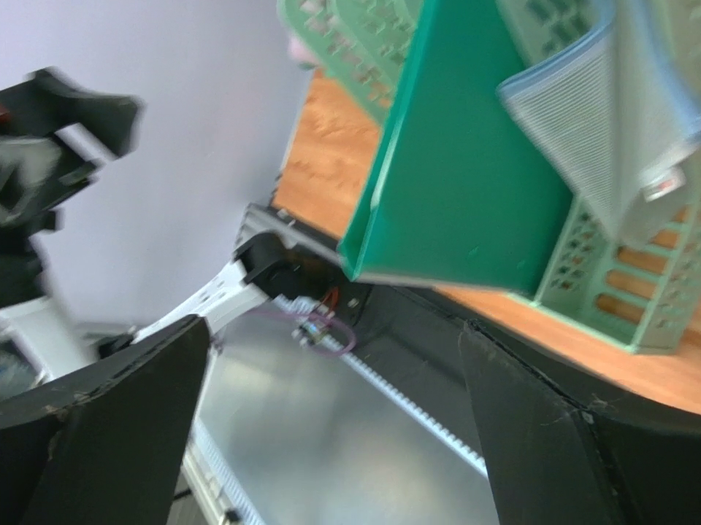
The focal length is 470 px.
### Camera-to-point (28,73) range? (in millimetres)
660mm

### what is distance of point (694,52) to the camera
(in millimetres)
242mm

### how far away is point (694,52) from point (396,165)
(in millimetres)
162mm

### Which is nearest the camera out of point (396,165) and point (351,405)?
point (396,165)

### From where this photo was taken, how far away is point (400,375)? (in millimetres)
613mm

